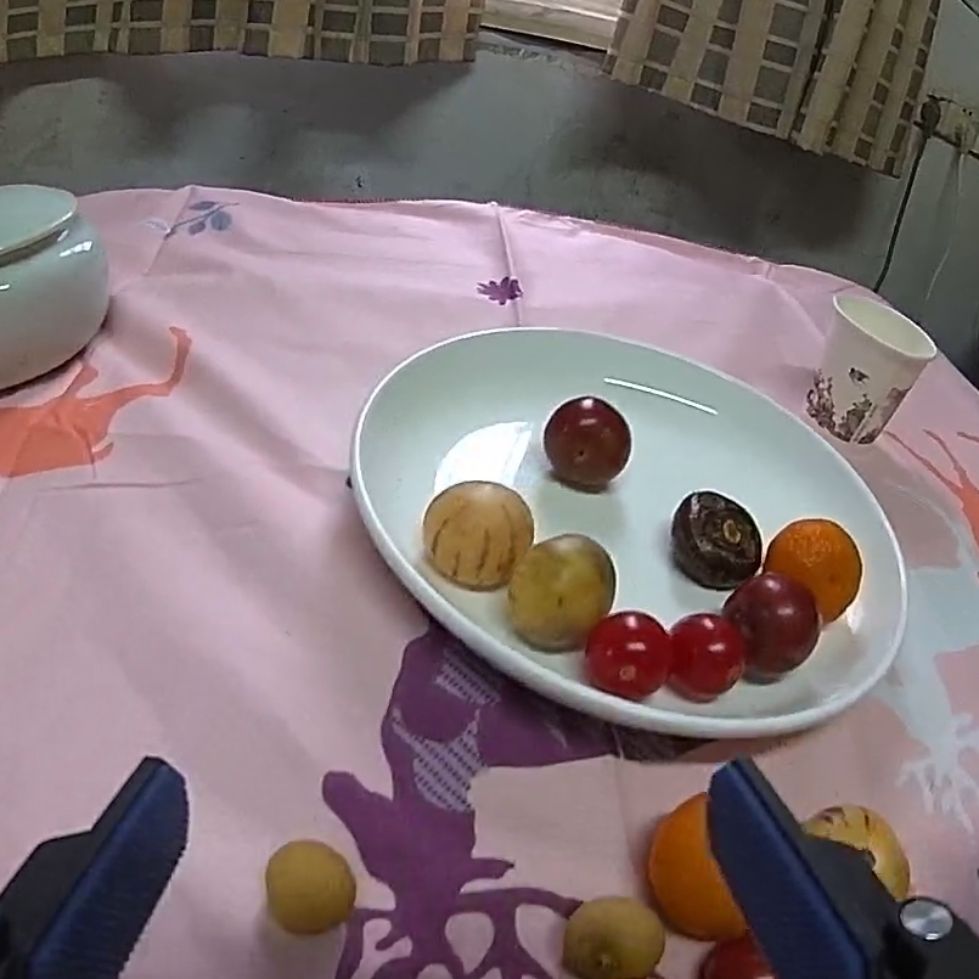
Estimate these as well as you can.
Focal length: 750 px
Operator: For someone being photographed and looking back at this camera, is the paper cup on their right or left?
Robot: Left.
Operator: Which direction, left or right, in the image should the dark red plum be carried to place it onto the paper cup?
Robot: Right.
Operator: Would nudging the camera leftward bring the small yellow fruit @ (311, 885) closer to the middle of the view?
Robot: Yes.
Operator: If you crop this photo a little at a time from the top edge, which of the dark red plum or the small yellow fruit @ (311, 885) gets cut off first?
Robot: The dark red plum.
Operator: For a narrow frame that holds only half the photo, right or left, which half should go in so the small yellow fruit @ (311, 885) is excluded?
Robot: Right.
